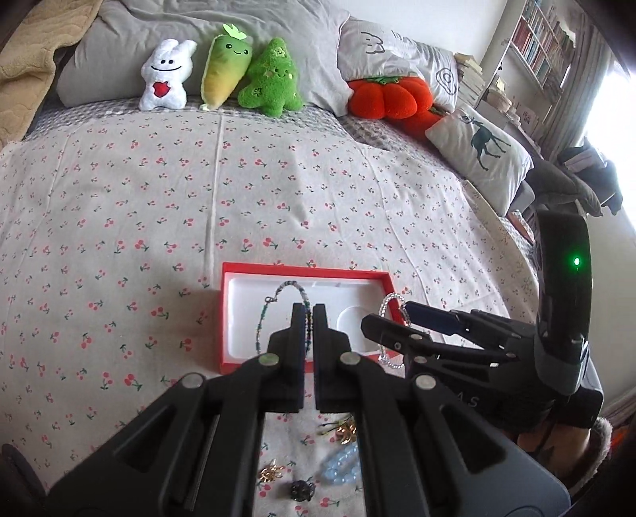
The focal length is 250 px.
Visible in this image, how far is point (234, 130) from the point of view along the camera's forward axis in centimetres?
36.9

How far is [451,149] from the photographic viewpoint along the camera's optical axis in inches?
26.51

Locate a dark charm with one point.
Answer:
(300, 489)

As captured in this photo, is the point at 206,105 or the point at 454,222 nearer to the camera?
the point at 206,105

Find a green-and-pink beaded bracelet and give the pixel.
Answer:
(264, 313)

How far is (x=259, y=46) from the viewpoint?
1.437 ft

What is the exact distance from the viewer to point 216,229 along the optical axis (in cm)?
28.2

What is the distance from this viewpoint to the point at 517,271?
0.411 m

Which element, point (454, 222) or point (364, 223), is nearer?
point (364, 223)

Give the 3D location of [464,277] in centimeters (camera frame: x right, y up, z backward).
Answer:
(29.8, -5.1, -39.4)

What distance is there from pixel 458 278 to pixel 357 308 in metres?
0.264

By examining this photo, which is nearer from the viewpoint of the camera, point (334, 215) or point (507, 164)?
point (334, 215)

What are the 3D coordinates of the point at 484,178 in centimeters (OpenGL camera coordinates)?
(58.3, 23.6, -62.6)

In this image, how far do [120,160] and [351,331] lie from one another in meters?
0.394

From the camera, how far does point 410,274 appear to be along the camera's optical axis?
1.137ft

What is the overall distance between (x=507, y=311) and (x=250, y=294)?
1.626ft

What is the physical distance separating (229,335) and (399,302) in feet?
0.575

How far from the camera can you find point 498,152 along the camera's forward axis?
599 mm

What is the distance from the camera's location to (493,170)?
0.609m

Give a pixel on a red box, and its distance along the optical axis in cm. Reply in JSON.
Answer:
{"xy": [226, 318], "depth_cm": 19.3}
